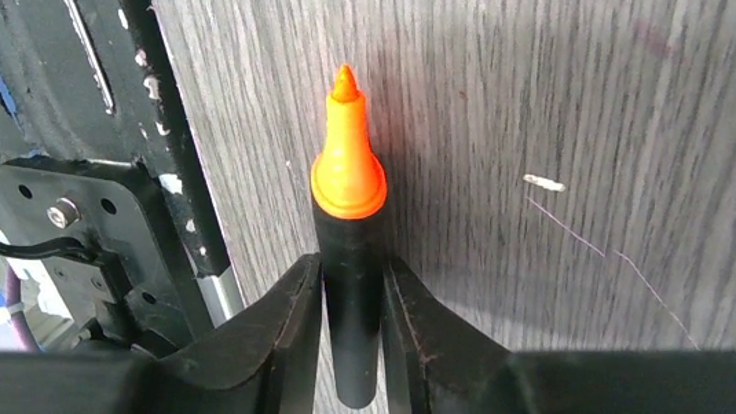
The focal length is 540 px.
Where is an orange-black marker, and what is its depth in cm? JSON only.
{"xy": [348, 183], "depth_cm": 10.9}
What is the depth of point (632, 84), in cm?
9.9
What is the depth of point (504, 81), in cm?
10.8
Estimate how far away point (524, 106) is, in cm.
10.9
